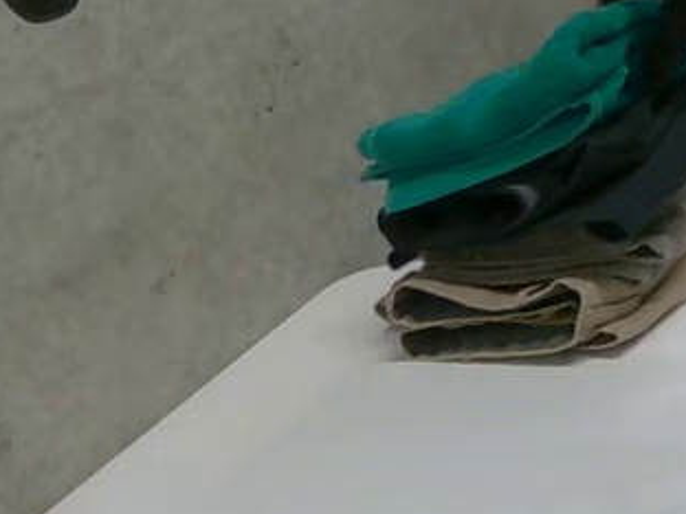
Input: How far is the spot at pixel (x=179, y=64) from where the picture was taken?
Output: around 874mm
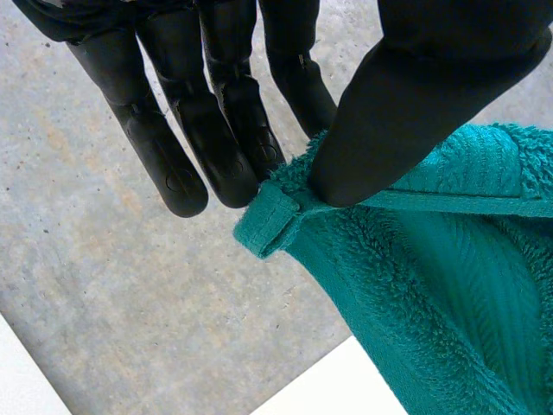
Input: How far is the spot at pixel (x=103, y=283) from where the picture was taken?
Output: around 583mm
